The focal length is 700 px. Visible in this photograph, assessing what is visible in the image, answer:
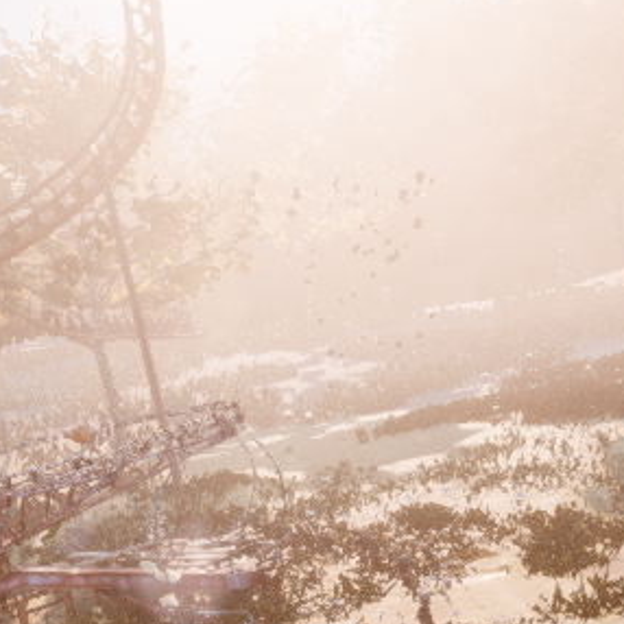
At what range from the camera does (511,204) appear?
63.1 metres

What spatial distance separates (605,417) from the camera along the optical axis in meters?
21.5

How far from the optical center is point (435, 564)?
1349cm

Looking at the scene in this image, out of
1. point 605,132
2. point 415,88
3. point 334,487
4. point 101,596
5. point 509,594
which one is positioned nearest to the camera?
point 509,594

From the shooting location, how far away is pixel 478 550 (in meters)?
14.0

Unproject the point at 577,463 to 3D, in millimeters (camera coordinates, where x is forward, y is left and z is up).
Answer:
(17364, -6143, -3757)

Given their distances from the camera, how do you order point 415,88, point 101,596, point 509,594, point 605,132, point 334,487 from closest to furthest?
1. point 509,594
2. point 101,596
3. point 334,487
4. point 605,132
5. point 415,88

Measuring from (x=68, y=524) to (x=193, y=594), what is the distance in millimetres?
11618

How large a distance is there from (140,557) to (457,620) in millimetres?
7844

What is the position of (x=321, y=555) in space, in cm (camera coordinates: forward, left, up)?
(1535, -19, -557)

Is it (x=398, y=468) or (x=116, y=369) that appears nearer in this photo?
(x=398, y=468)

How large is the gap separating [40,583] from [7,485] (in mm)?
5164

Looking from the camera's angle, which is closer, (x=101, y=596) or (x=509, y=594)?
(x=509, y=594)

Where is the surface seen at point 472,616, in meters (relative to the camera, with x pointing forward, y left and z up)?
(10.83, -2.47, -4.82)

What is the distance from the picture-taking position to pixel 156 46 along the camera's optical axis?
23483 mm

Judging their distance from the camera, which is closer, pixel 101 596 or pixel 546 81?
pixel 101 596

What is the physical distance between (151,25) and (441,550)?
18.5 meters

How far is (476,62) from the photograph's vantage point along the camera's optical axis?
6225cm

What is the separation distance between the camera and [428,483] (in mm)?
19653

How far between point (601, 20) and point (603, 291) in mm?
25335

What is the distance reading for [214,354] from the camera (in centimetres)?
6306

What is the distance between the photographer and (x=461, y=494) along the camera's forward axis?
18.6 m

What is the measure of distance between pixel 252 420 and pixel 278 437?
5349mm
